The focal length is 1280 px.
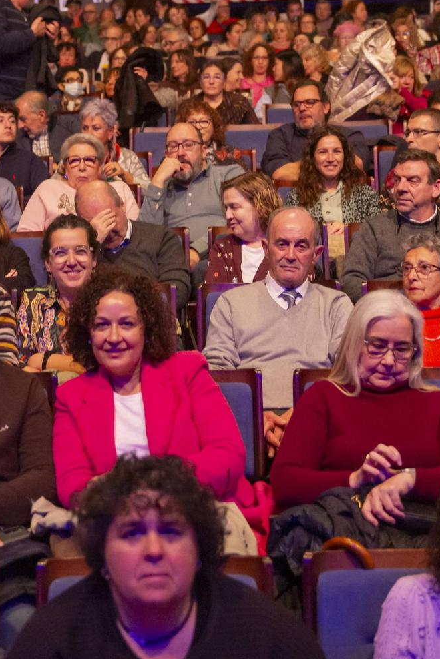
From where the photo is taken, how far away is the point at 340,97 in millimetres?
6137

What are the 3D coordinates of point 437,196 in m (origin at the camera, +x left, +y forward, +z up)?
(-0.68, 3.99, 0.41)

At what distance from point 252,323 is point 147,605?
170 cm

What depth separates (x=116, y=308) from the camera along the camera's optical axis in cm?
262

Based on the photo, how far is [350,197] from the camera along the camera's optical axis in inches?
176

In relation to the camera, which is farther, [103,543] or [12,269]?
[12,269]

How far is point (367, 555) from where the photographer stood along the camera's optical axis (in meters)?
2.12

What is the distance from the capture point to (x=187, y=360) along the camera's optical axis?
108 inches

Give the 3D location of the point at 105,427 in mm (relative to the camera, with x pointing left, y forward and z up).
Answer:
(232, 2626, -198)

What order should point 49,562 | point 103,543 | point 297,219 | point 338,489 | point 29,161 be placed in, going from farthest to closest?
1. point 29,161
2. point 297,219
3. point 338,489
4. point 49,562
5. point 103,543

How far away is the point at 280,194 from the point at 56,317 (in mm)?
1468

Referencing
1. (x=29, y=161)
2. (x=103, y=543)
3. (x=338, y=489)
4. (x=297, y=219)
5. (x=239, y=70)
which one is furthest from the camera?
(x=239, y=70)

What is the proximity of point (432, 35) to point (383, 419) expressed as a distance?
684 cm

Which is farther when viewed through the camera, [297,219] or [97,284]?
[297,219]

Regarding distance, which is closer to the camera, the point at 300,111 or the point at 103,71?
the point at 300,111

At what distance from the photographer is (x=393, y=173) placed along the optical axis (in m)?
3.95

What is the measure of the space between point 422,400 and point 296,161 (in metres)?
2.53

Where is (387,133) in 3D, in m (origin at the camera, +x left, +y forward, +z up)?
(-0.77, 5.84, 0.90)

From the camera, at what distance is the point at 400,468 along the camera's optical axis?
2.52 meters

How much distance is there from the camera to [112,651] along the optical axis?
173 centimetres

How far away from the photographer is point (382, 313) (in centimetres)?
261

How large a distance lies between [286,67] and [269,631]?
5452 millimetres

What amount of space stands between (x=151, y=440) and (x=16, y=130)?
113 inches
